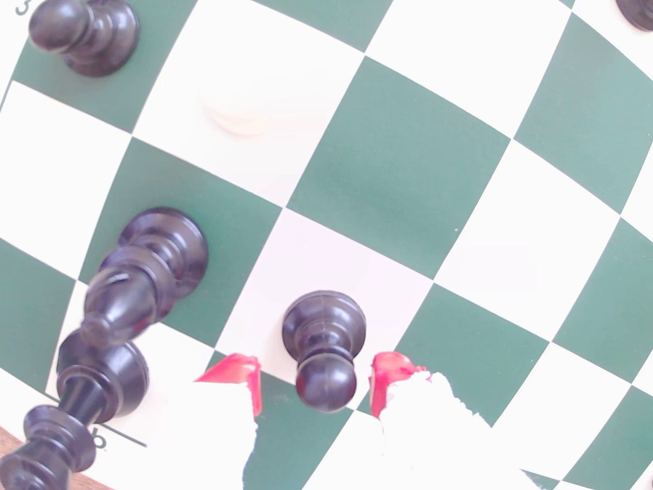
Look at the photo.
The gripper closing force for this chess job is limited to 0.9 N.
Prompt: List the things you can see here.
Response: A green and white chessboard, dark chess pieces including pawns and a bishop, and red-tipped gripper fingers.

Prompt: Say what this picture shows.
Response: It shows a red-tipped gripper over a green and white chessboard, with its fingers on either side of a dark pawn.

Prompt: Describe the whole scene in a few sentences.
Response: A green and white chessboard is seen from above with several dark chess pieces standing on it. Two red-tipped gripper fingers reach in from the bottom edge, on either side of a dark pawn. The picture is very bright, so the white squares and parts of the gripper look washed out.

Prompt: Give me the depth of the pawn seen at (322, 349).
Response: 4.0 in.

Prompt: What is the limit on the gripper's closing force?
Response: 0.9 N

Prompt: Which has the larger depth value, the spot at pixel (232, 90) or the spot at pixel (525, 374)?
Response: The spot at pixel (525, 374).

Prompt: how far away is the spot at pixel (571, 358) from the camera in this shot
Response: 5.0 in.

